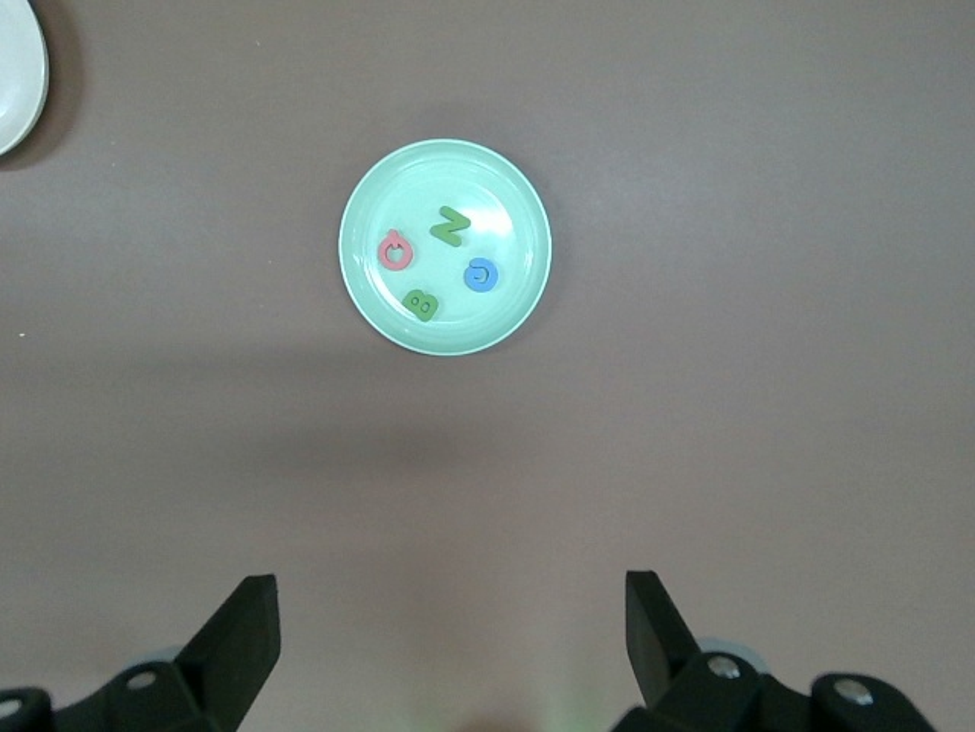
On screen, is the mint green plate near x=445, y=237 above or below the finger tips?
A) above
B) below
A
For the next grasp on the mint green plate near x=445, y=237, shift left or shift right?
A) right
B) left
B
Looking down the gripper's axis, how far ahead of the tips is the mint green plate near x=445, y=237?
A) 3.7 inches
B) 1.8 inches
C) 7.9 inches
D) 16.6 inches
D
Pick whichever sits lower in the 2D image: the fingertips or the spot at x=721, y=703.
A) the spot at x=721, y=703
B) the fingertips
A
